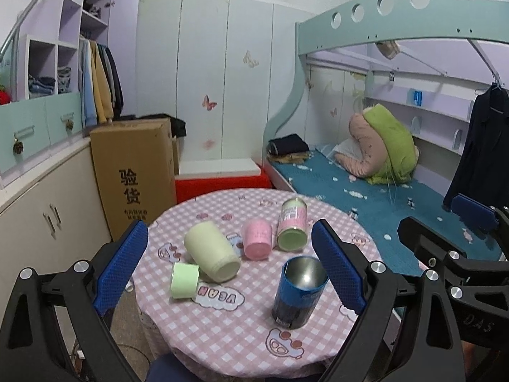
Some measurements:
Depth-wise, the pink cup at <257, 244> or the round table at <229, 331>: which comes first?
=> The round table
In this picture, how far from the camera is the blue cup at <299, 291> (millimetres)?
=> 227 mm
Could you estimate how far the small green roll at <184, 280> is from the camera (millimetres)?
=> 307 mm
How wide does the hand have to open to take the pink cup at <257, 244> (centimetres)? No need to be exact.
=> 6 cm
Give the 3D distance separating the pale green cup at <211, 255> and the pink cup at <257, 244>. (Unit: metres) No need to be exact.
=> 0.10 m
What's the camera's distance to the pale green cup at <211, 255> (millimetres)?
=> 354 mm
